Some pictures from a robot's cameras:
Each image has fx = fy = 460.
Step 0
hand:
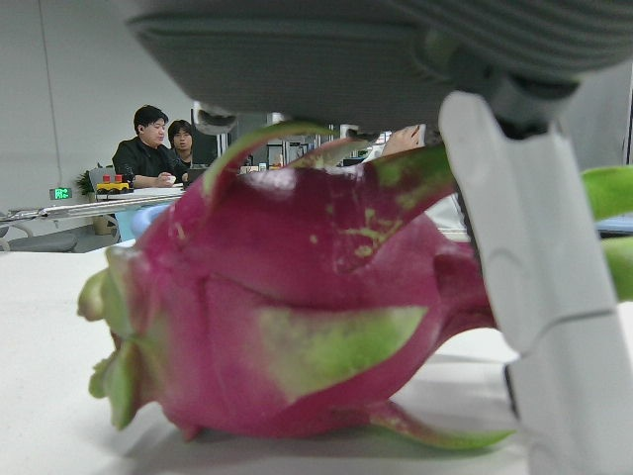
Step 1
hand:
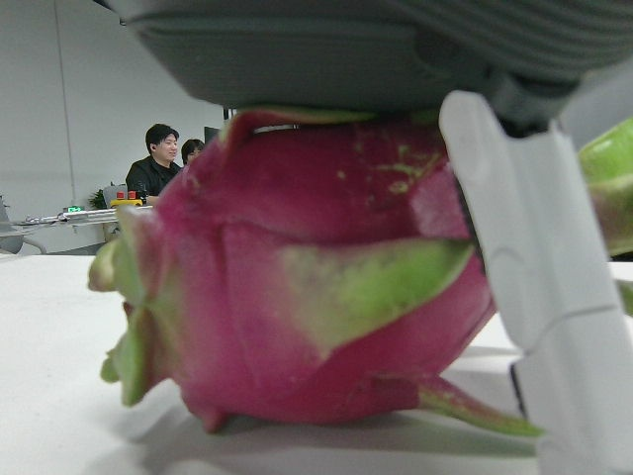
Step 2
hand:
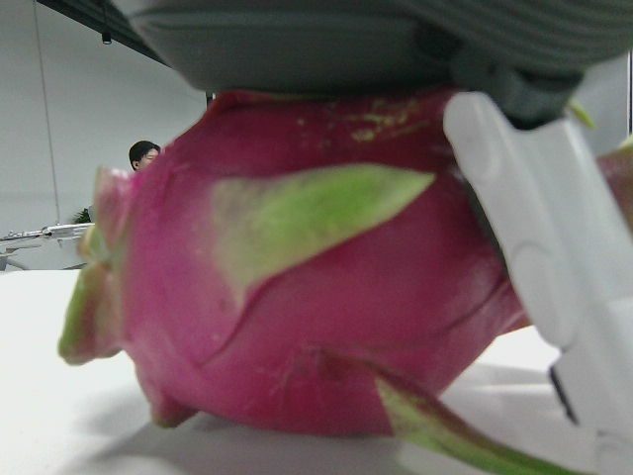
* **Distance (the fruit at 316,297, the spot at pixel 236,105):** 0.046 meters
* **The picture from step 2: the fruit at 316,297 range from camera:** 0.097 meters
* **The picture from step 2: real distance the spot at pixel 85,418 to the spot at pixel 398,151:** 0.140 meters
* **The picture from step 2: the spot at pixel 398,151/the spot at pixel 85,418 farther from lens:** the spot at pixel 85,418
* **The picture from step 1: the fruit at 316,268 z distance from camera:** 0.101 meters
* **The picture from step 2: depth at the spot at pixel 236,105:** 0.102 meters
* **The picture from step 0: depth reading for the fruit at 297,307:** 0.133 meters
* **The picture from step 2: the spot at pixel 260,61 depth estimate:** 0.083 meters
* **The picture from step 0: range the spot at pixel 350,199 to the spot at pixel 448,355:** 0.134 meters
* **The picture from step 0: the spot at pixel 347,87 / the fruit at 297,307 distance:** 0.067 meters
